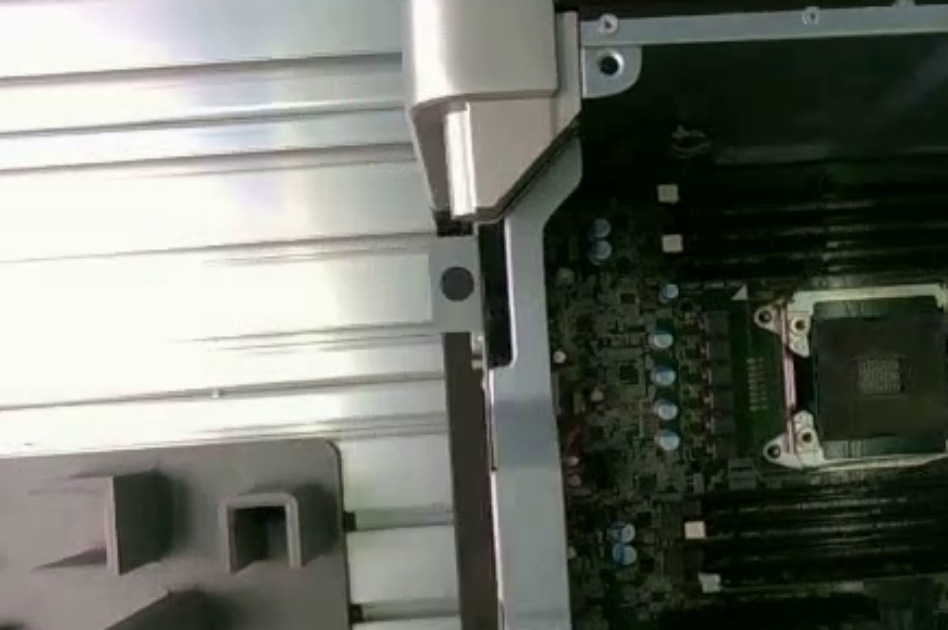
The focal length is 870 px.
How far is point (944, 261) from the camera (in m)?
0.360
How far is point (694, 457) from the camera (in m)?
0.358
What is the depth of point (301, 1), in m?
0.371
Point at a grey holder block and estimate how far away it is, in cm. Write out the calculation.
Position in the image: (135, 524)
Edges: (103, 476), (109, 570)
Apparent size = sqrt((109 - 103)^2 + (570 - 476)^2) = 94 px
Real size: about 3.6 cm
Depth = focal length * real size / apparent size = 870 * 3.6 / 94 = 33.3 cm
